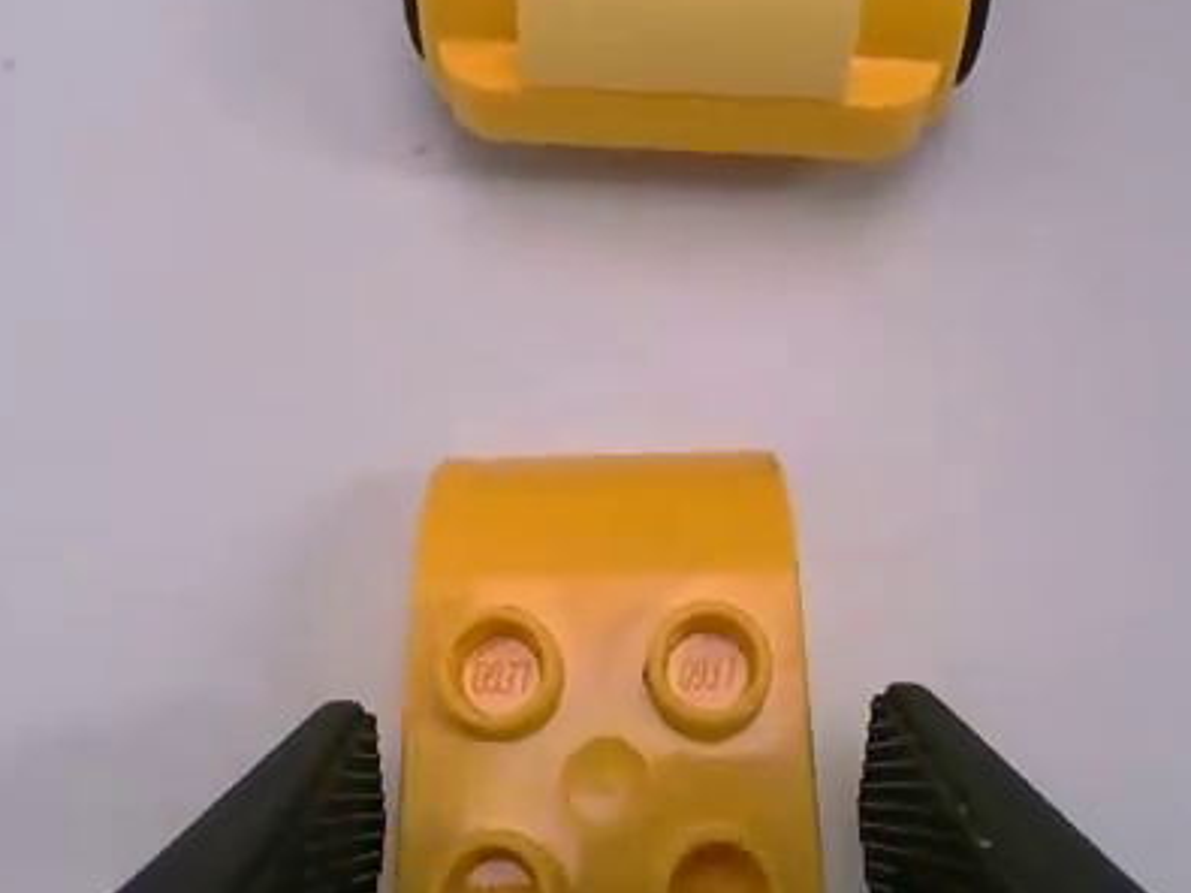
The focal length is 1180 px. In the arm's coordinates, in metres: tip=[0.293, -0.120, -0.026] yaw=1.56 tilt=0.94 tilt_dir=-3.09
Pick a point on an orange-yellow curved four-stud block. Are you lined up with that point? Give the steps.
Orange-yellow curved four-stud block: at (610, 776)
Where the gripper would land if it went straight down: (625, 758)
Gap right in the image ≈ 0.000 m
Gap up in the image ≈ -0.002 m
Image right, in the arm's axes = (cos(yaw), sin(yaw)) = (cos(1.56), sin(1.56)) = (0.011, 1.000)
Image up, in the arm's axes = (-sin(yaw), cos(yaw)) = (-1.000, 0.011)
Move = gap right × image right + gap up × image up = 0.000 × (0.011, 1.000) + (-0.002) × (-1.000, 0.011) = (0.002, 0.000) m
New position = tip + move = (0.293, -0.120) + (0.002, 0.000) = (0.295, -0.120) m
Distance to move = √(0.002² + 0.000²) = 0.002 m
Lined up (within 0.02 m)? 0.002 < 0.02, so yes
